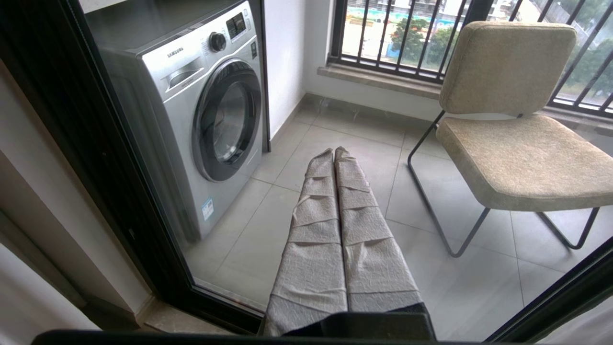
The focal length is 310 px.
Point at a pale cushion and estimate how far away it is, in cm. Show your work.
Pixel: (511, 54)
Edges: (449, 67), (562, 69)
Span in the image = √((562 − 449)² + (69 − 67)²) = 113 px
Physical span ≈ 51.1 cm
Depth = focal length × physical span / span in the image = 310 × 51.1 / 113 = 140.2 cm
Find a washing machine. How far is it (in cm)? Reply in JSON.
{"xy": [179, 49], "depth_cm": 87.0}
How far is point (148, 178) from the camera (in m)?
0.749
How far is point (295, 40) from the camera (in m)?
1.720
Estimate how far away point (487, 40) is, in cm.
123.9
